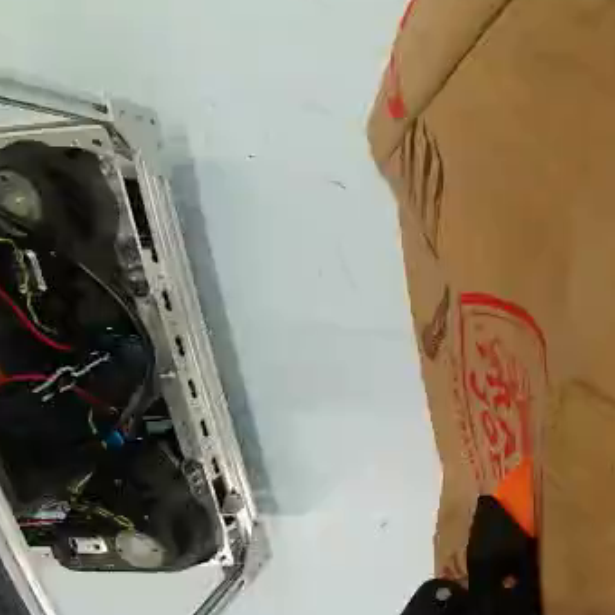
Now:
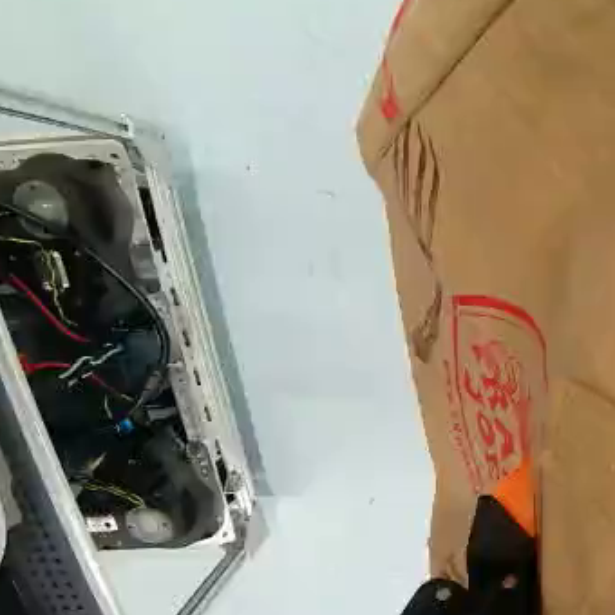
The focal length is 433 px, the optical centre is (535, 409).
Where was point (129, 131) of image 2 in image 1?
[109, 113]
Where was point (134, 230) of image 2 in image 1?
[119, 226]
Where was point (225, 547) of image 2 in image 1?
[224, 570]
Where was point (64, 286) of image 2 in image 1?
[40, 289]
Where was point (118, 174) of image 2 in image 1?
[101, 163]
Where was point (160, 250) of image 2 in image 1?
[149, 248]
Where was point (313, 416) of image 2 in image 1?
[321, 431]
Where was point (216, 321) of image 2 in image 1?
[216, 326]
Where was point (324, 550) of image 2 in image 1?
[333, 573]
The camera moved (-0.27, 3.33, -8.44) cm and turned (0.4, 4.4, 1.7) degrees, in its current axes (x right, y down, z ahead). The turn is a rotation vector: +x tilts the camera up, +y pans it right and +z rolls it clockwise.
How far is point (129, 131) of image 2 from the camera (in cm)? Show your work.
Match in image 1: (109, 113)
Lens distortion: too large to triangulate
Depth by eye ≈ 42.8 cm
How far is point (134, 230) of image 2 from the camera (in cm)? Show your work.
Match in image 1: (119, 226)
Lens distortion: too large to triangulate
Depth by eye ≈ 47.4 cm
